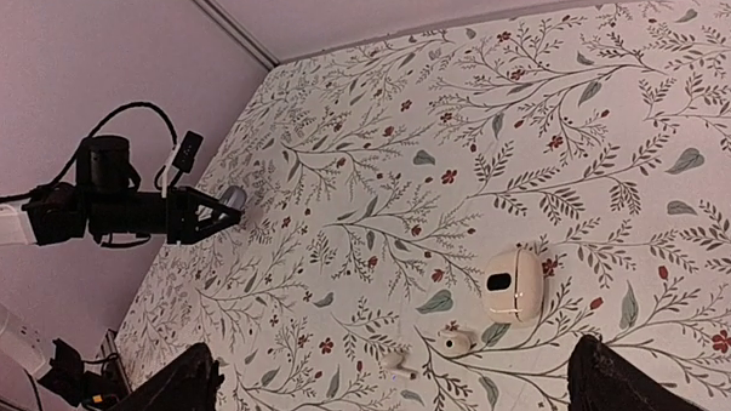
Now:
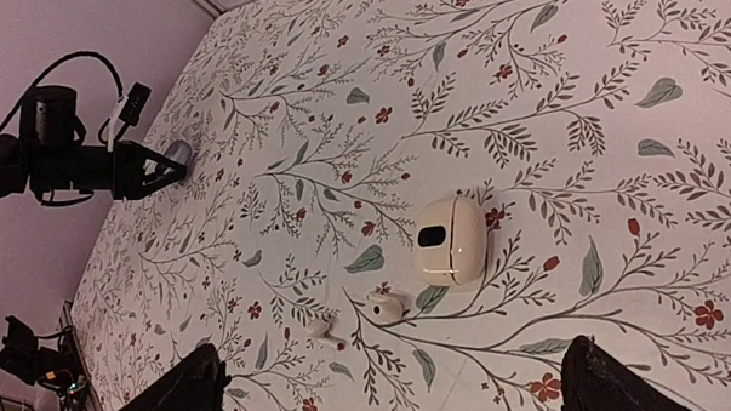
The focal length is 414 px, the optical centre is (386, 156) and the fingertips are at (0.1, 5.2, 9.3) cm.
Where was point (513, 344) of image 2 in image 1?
[564, 370]
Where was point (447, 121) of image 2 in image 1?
[507, 184]
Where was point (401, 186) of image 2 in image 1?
[467, 239]
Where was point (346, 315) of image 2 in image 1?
[417, 350]
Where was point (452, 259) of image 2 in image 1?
[516, 300]
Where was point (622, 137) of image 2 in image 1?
[654, 199]
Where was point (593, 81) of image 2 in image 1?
[631, 151]
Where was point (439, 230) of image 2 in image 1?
[505, 277]
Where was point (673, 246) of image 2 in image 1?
[694, 287]
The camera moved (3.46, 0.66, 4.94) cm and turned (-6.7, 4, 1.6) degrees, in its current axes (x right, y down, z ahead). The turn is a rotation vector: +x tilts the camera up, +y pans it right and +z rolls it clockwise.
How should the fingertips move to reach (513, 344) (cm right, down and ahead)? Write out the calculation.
In image 1: (564, 370)
Lens distortion: too large to triangulate
Estimated depth: about 20.1 cm
Right of the camera: about 6.8 cm
Down from the camera: about 10.2 cm
Offset = (right, down, depth) - fingertips = (6.8, 10.2, 20.1) - (0.1, 5.2, 9.3) = (6.7, 5.0, 10.8) cm
If I closed now, would that point be between the fingertips? no
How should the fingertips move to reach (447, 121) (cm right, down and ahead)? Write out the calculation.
In image 1: (507, 184)
Lens distortion: too large to triangulate
Estimated depth: about 30.3 cm
Right of the camera = (x - centre x) * depth / focal length = (447 - 386) * 30.3 / 414 = 4.5 cm
Down from the camera = (y - centre y) * depth / focal length = (121 - 156) * 30.3 / 414 = -2.6 cm
Offset = (right, down, depth) - fingertips = (4.5, -2.6, 30.3) - (0.1, 5.2, 9.3) = (4.4, -7.8, 21.0) cm
If I closed now, would that point be between the fingertips? no
